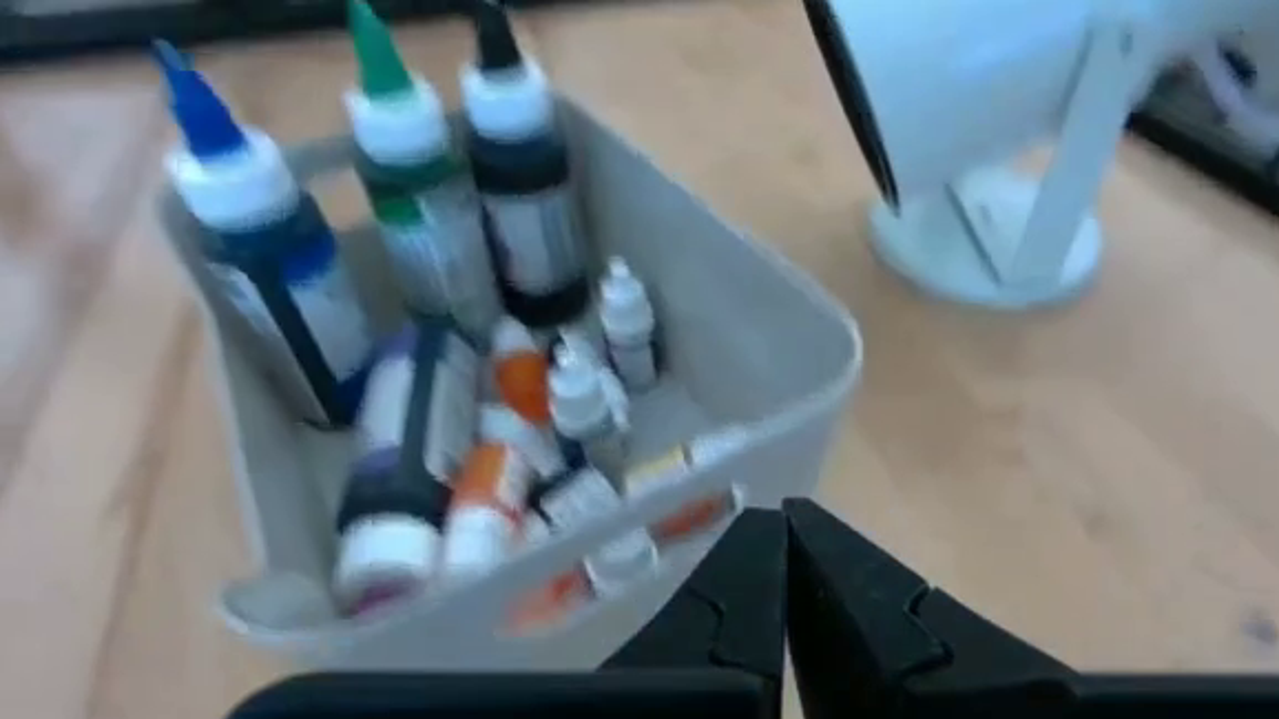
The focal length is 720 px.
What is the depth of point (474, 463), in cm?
21.4
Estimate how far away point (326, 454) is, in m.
0.253
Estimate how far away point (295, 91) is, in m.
0.492
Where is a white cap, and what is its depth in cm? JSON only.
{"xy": [237, 189], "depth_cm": 19.7}
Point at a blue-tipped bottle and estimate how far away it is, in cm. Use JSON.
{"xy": [268, 235], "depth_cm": 20.6}
